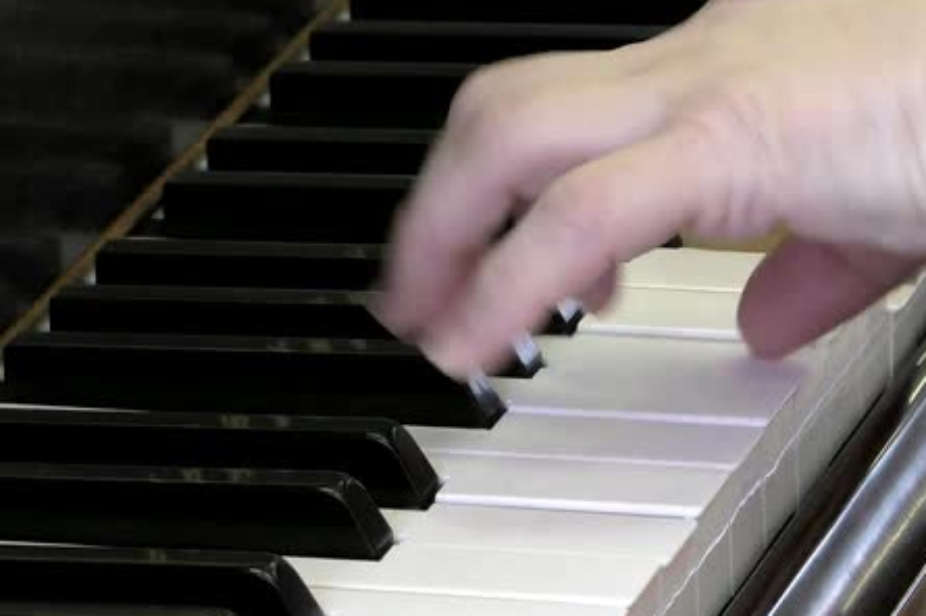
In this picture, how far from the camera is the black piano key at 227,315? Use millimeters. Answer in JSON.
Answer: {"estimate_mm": 669}
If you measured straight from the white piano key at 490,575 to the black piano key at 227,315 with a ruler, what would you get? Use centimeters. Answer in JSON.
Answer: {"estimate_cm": 10.1}
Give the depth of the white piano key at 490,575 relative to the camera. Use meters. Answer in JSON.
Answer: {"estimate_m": 0.587}
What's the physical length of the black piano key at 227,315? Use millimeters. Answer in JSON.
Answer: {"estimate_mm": 81}
